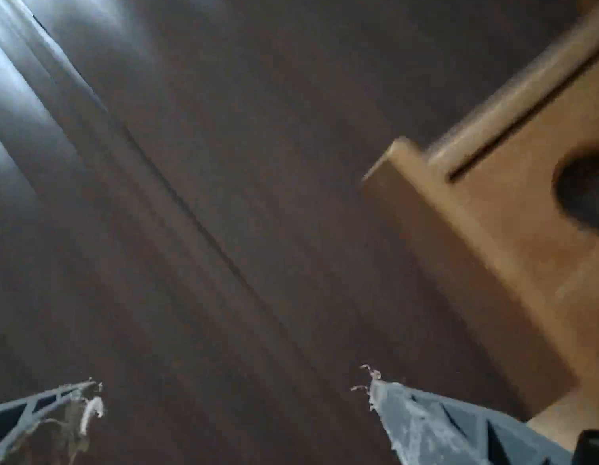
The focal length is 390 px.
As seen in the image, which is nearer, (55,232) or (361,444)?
(361,444)

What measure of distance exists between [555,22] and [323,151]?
28.40 inches

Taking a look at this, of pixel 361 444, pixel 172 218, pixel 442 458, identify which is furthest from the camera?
pixel 172 218

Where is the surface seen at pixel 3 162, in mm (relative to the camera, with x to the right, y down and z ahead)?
(-947, -252, 1101)

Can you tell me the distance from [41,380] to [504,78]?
1.588 meters

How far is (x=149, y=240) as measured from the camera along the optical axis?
100.7cm

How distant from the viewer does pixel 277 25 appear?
1067 millimetres

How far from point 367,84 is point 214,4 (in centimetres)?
49.7

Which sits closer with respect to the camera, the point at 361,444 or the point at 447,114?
the point at 361,444

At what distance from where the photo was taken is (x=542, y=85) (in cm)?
24.8

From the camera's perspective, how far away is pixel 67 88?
1.101 metres

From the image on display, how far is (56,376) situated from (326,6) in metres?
1.333

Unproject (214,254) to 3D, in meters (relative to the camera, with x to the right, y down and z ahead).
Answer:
(-0.212, 0.051, 0.977)

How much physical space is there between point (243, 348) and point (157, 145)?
2.044 feet

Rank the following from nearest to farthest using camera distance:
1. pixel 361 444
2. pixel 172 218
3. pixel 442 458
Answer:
pixel 442 458 < pixel 361 444 < pixel 172 218

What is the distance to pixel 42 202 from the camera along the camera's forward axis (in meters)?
1.079

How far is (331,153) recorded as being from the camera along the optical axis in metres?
1.041

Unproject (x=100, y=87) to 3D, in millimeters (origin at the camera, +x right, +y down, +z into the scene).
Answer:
(-582, -448, 1094)

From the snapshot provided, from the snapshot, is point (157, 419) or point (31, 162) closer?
point (157, 419)

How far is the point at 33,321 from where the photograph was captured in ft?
3.468

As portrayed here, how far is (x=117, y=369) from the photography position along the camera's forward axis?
0.985 m

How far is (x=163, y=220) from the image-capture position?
101.7cm

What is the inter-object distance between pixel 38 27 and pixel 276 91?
84.7 centimetres
